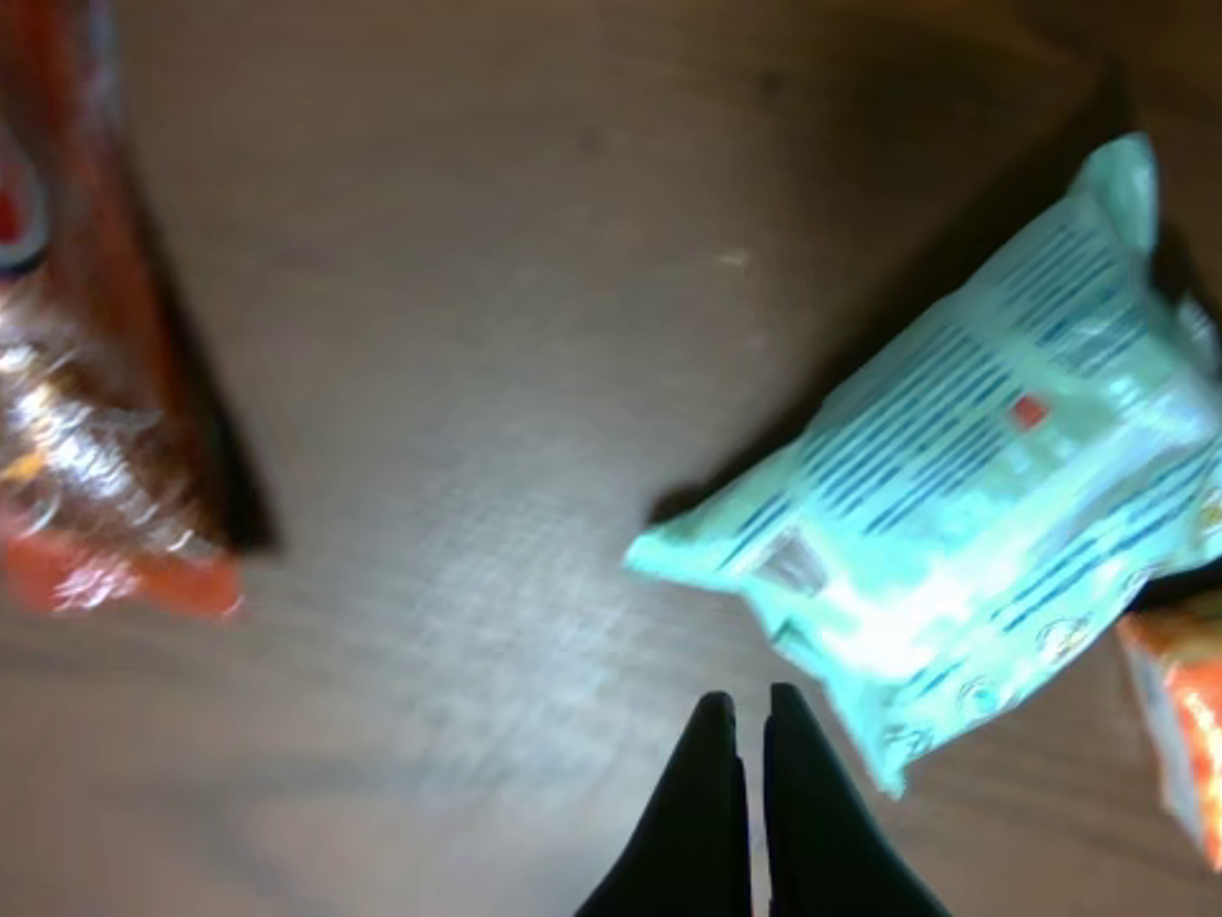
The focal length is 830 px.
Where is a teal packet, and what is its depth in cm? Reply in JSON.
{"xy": [1032, 467], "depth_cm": 14.9}
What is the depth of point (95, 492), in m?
0.167
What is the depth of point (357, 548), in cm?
19.1
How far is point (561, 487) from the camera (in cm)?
18.7
